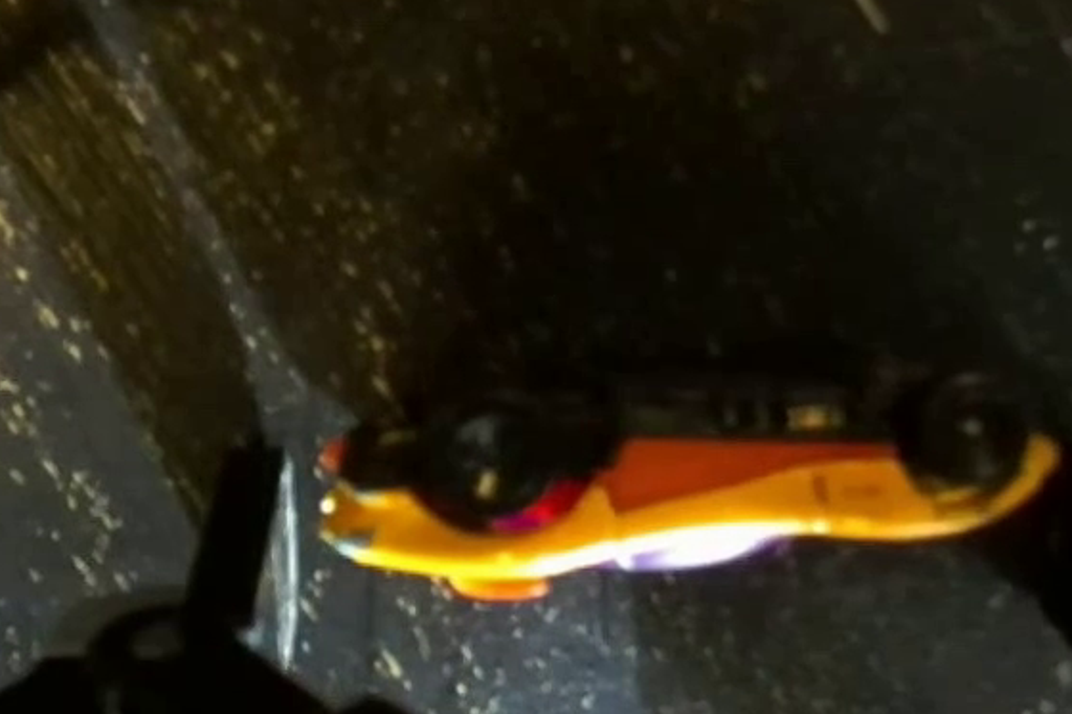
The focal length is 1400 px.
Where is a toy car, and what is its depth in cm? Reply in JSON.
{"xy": [642, 477], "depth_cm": 13.6}
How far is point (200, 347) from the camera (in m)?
0.156
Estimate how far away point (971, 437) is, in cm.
13.8
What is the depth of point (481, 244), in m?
0.155
